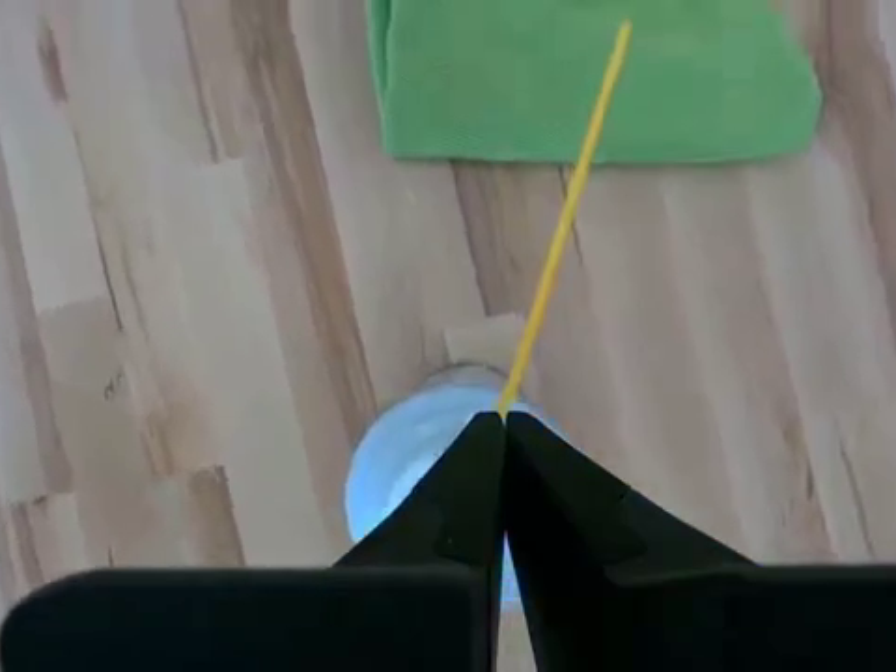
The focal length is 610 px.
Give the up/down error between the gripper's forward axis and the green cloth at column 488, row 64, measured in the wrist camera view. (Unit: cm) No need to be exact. up by 8 cm
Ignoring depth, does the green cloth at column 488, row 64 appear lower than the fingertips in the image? no
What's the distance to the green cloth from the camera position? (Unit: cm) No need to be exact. around 31 cm
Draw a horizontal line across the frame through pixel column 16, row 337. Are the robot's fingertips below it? yes
